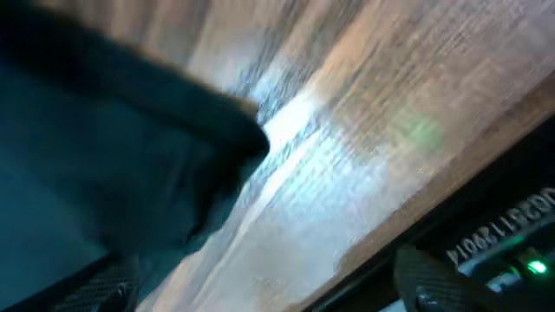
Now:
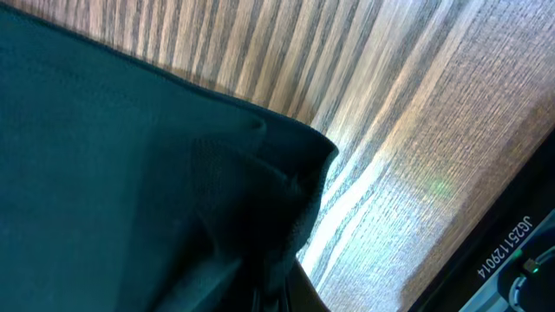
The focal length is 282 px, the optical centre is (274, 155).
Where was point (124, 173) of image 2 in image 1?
out of view
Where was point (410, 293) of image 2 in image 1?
[350, 262]
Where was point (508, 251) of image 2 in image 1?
[504, 235]
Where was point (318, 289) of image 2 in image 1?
[227, 257]
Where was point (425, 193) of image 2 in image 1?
[405, 138]
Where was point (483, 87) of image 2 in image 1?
out of view
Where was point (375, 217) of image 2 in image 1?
[318, 169]
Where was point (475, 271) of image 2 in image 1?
[443, 252]
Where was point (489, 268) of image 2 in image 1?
[466, 251]
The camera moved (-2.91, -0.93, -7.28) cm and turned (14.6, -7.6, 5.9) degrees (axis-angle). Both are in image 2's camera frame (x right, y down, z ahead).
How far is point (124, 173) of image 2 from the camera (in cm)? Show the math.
Same point in image 1: out of view, so can't triangulate
Estimated depth ≈ 13.8 cm
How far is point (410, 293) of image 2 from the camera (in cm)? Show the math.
Same point in image 1: (350, 262)
Lens distortion: small
Without the rotation = (350, 262) rotated by (-14.6, 7.6, -5.9) degrees = (424, 351)
Parallax in y = 351 − 293 = 58 px
Pixels from centre = 351 − 155 = 196 px
Depth = (focal length × move down − pixels from centre × move ahead) ÷ parallax = (282 × (-0.93) − 196 × (-7.28)) ÷ 58 = (-262.26 − (-1426.88)) ÷ 58 = 1164.62 ÷ 58 = 20.1 cm
